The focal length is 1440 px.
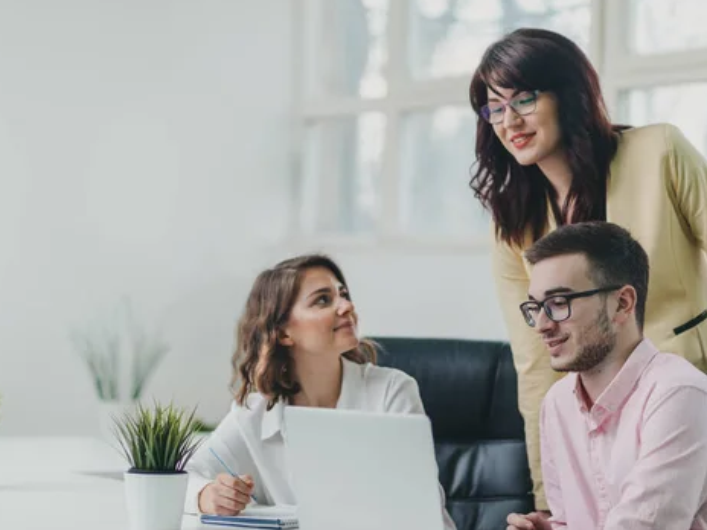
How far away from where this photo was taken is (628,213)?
123 inches

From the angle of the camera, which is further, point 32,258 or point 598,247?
point 32,258

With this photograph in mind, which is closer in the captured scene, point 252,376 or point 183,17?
point 252,376

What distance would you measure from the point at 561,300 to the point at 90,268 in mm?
3189

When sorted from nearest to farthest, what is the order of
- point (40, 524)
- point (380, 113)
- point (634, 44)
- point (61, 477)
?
point (40, 524), point (61, 477), point (634, 44), point (380, 113)

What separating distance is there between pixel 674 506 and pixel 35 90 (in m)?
3.57

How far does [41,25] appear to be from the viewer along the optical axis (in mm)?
5327

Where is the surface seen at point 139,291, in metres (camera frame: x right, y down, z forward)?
(-0.83, 0.10, 5.56)

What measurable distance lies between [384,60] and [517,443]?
109 inches

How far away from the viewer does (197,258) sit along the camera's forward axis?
5747mm

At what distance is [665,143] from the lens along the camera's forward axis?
3073mm

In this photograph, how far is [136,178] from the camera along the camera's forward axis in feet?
18.3

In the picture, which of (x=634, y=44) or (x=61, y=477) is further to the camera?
(x=634, y=44)

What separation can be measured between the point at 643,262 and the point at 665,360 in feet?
0.72

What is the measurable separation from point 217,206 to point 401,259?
0.81m

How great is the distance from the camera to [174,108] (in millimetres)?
5701

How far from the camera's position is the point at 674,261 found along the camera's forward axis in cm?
310

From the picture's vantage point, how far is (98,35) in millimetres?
5465

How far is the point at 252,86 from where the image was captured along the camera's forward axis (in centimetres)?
596

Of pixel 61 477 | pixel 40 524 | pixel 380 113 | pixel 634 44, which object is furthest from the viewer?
pixel 380 113

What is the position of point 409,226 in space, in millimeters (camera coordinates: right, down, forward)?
(220, -154, 5688)

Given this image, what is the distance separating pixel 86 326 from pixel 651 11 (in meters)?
2.35

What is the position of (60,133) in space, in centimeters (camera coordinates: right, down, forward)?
(-110, -49, 536)
